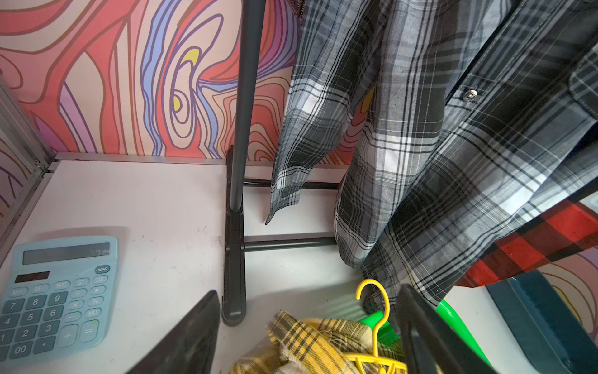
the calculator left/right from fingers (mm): left by 341
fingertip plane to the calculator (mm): 132
